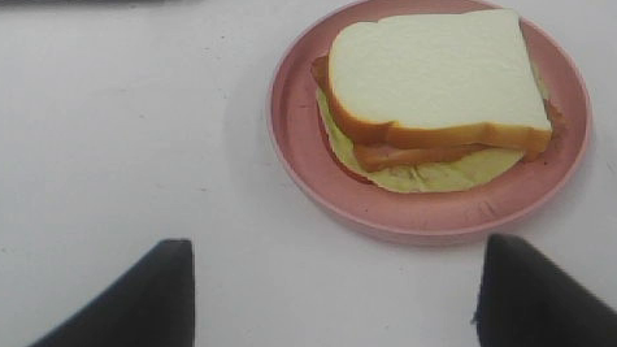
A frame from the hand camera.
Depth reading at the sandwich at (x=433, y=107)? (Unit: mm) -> 393 mm.
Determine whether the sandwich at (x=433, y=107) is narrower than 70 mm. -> No.
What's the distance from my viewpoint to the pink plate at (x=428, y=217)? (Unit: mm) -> 396 mm.
